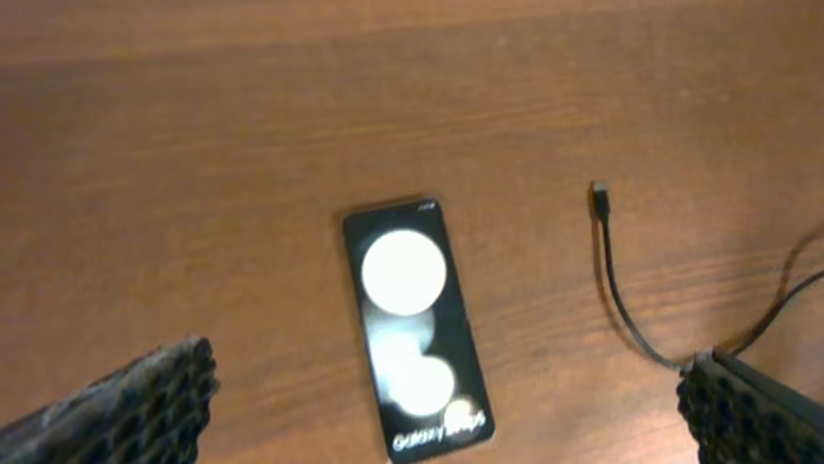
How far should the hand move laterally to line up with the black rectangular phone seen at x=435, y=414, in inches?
0.6 in left to line up with the black rectangular phone seen at x=435, y=414.
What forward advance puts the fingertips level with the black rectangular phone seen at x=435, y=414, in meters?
The black rectangular phone seen at x=435, y=414: 0.162 m.
